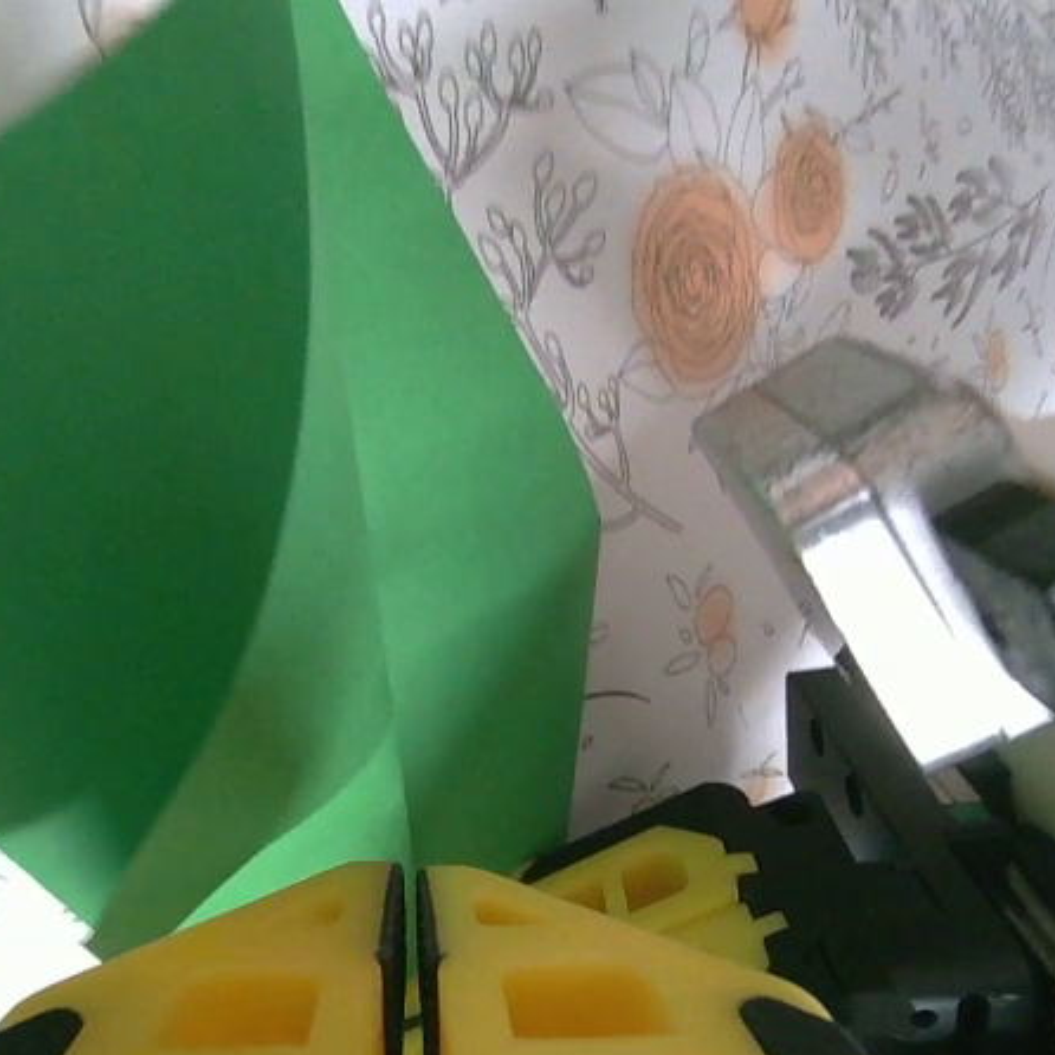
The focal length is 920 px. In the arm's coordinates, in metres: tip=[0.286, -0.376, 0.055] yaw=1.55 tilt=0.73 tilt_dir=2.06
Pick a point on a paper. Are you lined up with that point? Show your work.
Paper: pixel (221, 426)
Where the gripper would land if it went straight down: (253, 812)
Gap right in the image ≈ -0.003 m
Gap up in the image ≈ 0.050 m
Image right, in the arm's axes = (cos(yaw), sin(yaw)) = (cos(1.55), sin(1.55)) = (0.021, 1.000)
Image up, in the arm's axes = (-sin(yaw), cos(yaw)) = (-1.000, 0.021)
Move = gap right * image right + gap up * image up = -0.003 * (0.021, 1.000) + 0.050 * (-1.000, 0.021) = (-0.050, -0.002) m
Goal = tip + move = (0.286, -0.376) + (-0.050, -0.002) = (0.236, -0.378) m
Distance to move = sqrt((-0.050)^2 + (-0.002)^2) = 0.050 m
Lined up (within 0.02 m)? 0.050 >= 0.02, so no
